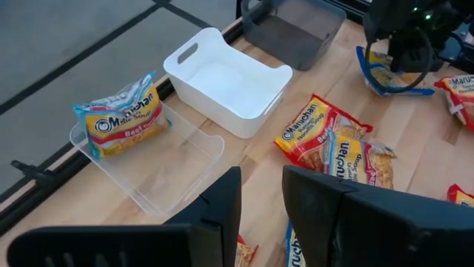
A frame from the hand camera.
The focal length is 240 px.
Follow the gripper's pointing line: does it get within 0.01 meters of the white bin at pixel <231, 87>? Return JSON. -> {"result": false}
